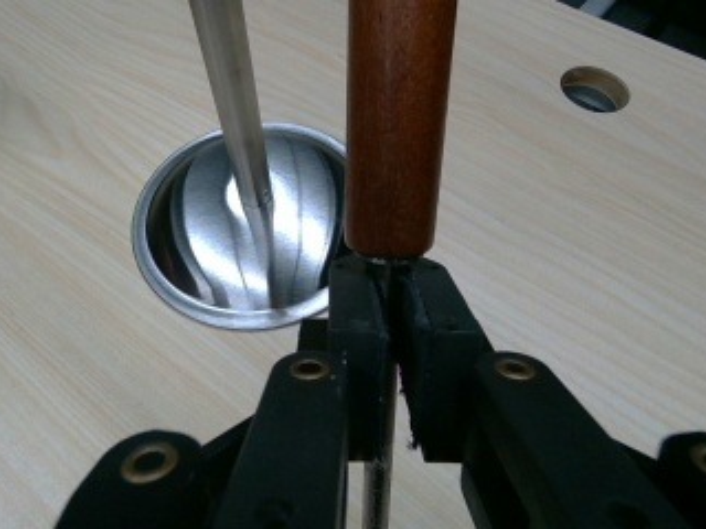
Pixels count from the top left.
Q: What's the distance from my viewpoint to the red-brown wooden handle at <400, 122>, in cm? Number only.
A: 8.2
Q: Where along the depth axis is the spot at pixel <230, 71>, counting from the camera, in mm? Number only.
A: 188
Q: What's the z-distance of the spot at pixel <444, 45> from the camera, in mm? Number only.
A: 79
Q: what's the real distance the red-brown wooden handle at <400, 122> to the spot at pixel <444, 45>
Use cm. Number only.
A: 1.4
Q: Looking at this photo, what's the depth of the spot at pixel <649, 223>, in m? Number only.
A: 0.295
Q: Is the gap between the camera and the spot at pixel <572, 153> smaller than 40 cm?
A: Yes.
